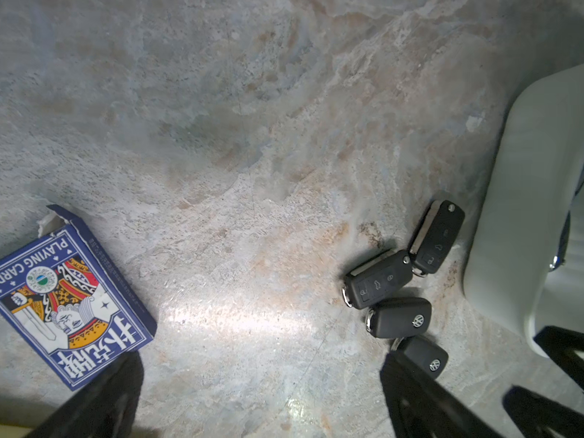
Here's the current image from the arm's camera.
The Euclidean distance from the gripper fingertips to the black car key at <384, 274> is 157mm.
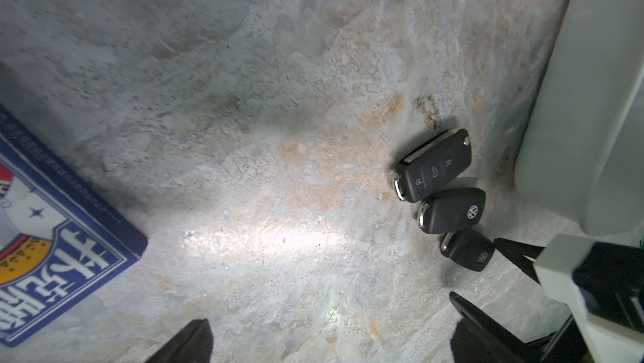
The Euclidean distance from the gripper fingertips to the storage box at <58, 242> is 113mm.
